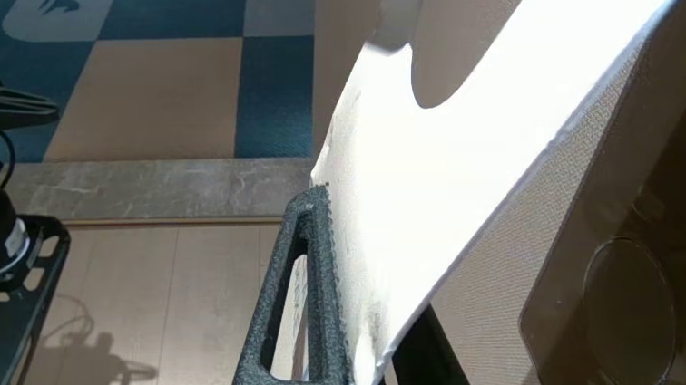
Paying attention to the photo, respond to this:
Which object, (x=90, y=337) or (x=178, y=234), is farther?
(x=178, y=234)

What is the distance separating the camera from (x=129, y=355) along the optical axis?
3.696 feet

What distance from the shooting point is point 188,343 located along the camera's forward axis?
3.779 feet

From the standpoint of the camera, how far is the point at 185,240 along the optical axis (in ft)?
4.482

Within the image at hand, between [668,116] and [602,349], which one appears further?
[602,349]

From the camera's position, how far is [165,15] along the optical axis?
7.408ft

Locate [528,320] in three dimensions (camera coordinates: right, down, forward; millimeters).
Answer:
(58, 41, 190)

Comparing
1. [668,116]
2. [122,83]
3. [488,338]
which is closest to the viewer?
[668,116]

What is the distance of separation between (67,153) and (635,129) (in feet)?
5.549

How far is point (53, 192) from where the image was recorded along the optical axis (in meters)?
1.459

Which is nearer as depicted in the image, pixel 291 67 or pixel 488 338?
pixel 488 338

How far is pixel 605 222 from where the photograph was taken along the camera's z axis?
0.149 meters

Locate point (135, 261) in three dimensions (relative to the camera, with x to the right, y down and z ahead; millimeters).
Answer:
(-486, 160, 1315)

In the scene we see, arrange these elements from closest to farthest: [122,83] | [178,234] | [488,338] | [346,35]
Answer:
[488,338], [346,35], [178,234], [122,83]

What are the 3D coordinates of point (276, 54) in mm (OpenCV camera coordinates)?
(-235, -468, 2029)

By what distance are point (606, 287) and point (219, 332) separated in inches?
43.52

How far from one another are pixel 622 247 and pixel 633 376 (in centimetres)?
2.9

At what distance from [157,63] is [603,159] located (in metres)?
2.001

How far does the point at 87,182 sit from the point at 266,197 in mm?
484

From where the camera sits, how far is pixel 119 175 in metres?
1.509

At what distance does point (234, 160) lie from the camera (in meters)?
1.559

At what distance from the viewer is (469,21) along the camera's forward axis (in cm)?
29.2

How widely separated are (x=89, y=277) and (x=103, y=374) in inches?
10.65
